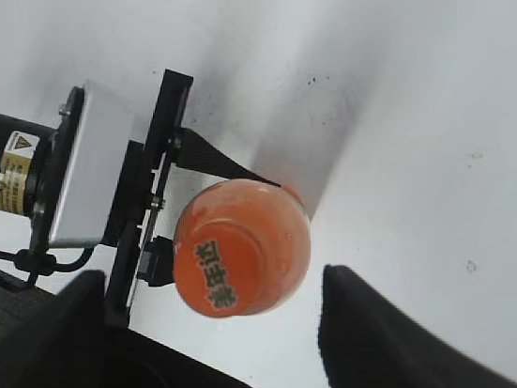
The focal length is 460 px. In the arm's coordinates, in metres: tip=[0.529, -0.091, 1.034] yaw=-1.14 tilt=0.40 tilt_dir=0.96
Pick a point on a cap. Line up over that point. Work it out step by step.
Cap: pixel (222, 263)
Where the gripper would land: (229, 283)
Gap right in the image ≈ -0.002 m
Gap up in the image ≈ 0.007 m
Image right, in the arm's axes = (cos(yaw), sin(yaw)) = (cos(-1.14), sin(-1.14)) = (0.418, -0.909)
Image up, in the arm's axes = (-sin(yaw), cos(yaw)) = (0.909, 0.418)
Move = gap right * image right + gap up * image up = -0.002 * (0.418, -0.909) + 0.007 * (0.909, 0.418) = (0.006, 0.005) m
Goal = tip + move = (0.529, -0.091) + (0.006, 0.005) = (0.535, -0.086) m
Length of the move = sqrt(0.006^2 + 0.005^2) = 0.008 m
Lined up to begin with (within 0.02 m)? 0.008 < 0.02, so yes
